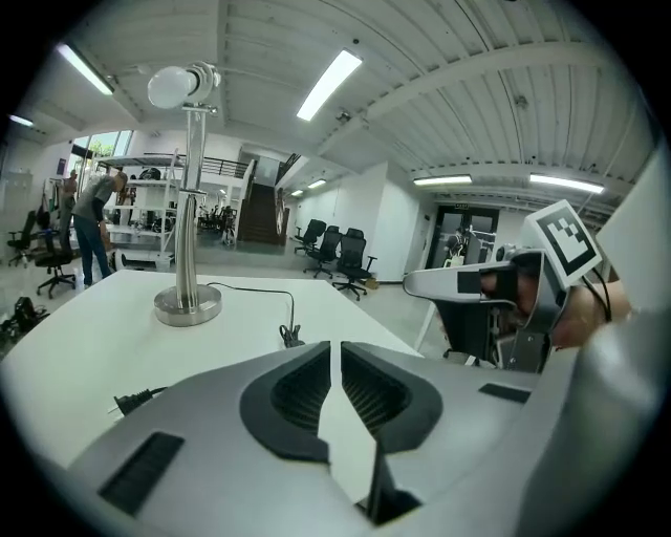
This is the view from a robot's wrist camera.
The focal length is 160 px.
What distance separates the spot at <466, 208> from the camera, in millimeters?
3622 mm.
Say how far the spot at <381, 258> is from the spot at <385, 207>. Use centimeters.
114.1 cm.
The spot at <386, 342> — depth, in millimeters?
328 mm.
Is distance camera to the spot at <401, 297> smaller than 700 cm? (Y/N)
Y.
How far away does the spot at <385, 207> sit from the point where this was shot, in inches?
126.3 in.
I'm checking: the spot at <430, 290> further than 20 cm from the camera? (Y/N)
N.
